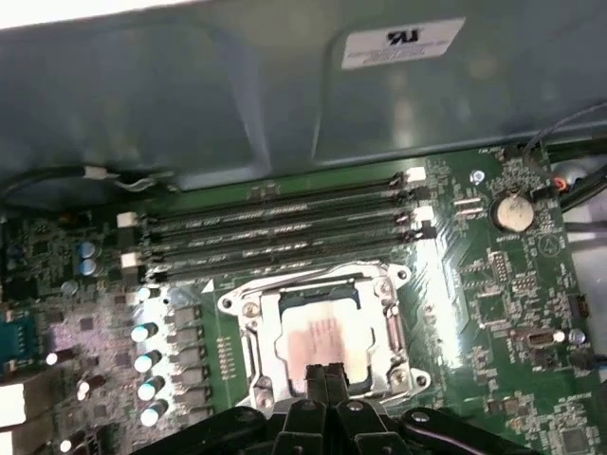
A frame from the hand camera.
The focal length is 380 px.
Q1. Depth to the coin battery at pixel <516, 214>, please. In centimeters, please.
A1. That's 20.2 cm.

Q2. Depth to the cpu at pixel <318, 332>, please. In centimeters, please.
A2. That's 19.2 cm.

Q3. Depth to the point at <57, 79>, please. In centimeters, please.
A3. That's 9.5 cm.

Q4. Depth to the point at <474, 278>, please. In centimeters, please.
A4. That's 20.4 cm.

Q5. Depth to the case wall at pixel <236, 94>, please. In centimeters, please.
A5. That's 11.6 cm.

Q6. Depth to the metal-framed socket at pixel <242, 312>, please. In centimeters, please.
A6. That's 19.7 cm.

